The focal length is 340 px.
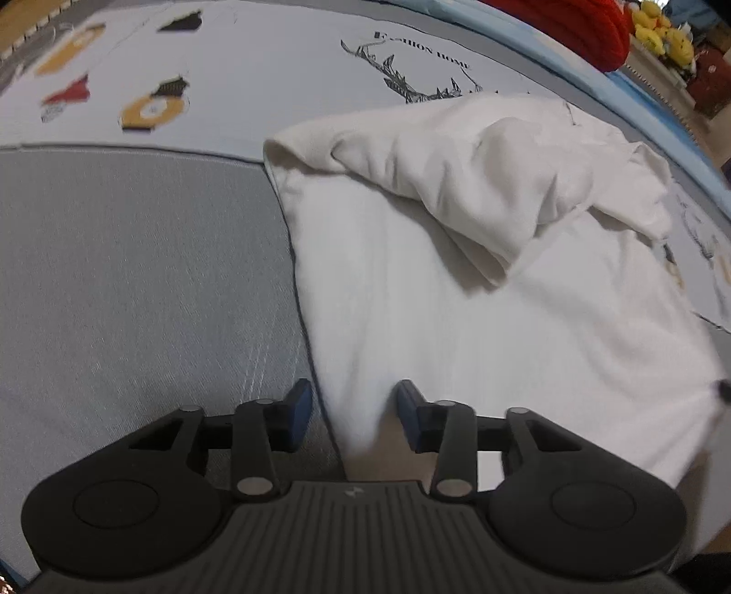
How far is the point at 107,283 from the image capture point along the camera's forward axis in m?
0.169

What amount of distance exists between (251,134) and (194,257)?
112 millimetres

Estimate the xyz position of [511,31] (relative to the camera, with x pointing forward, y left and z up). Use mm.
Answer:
(424, -283, 501)

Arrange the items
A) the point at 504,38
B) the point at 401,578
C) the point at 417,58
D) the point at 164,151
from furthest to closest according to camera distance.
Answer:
the point at 504,38
the point at 417,58
the point at 164,151
the point at 401,578

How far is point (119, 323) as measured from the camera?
6.43 inches

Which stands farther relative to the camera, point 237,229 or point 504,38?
point 504,38

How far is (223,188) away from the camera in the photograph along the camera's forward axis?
8.18 inches

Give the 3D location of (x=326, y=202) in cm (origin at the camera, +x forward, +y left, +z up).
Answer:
(19.4, 1.8, 6.0)

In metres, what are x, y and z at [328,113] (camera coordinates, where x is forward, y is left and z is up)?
(0.254, 0.024, 0.160)

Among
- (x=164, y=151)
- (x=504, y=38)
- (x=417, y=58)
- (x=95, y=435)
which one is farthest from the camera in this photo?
(x=504, y=38)

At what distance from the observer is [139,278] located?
0.175 metres

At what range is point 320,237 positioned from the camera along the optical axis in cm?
18.6

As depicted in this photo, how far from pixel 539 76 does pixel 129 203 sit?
0.591 metres

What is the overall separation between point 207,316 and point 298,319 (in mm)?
52

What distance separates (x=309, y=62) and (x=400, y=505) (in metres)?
0.364

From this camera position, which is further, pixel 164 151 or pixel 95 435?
pixel 164 151

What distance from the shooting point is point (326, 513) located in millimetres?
53

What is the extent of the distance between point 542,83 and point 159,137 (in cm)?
53.2

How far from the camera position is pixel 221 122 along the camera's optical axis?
228 millimetres

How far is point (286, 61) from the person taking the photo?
27.3 centimetres

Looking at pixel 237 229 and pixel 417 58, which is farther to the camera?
pixel 417 58

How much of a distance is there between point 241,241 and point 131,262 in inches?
2.88

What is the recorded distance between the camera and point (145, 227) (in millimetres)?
186
